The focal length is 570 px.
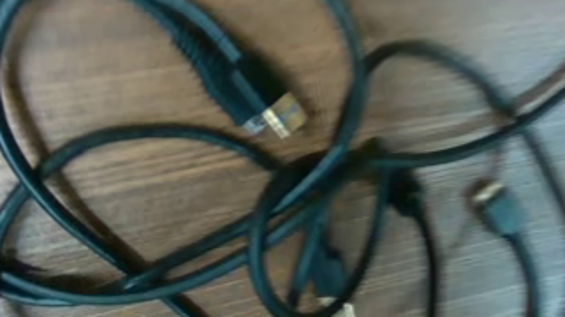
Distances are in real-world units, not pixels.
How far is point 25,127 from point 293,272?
0.113 m

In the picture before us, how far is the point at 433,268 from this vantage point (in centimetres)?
24.9

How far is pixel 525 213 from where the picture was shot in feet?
0.840

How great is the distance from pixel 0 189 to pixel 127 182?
42 mm

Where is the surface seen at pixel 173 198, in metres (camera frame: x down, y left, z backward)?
(0.015, 0.041, -0.218)

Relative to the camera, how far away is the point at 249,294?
0.757 ft

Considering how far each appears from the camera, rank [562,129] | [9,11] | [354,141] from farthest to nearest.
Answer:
[562,129], [354,141], [9,11]

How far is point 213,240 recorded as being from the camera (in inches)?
8.72

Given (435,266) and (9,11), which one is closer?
(9,11)

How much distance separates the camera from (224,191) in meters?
0.222

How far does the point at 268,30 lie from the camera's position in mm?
218

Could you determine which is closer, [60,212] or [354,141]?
[60,212]

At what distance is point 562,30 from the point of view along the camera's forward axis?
24.7 cm

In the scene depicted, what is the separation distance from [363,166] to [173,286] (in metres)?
0.087

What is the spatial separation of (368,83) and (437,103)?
3.2cm

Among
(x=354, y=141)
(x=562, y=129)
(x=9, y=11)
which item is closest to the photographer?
(x=9, y=11)

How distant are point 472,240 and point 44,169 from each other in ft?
0.585

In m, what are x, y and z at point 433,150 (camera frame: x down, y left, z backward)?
(-0.003, -0.064, -0.241)

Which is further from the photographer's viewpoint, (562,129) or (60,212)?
(562,129)

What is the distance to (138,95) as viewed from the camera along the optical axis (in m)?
0.210

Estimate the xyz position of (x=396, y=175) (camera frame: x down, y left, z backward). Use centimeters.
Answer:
(0.7, -4.8, -23.7)

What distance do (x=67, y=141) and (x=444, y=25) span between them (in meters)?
0.151

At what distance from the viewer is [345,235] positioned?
23.7cm
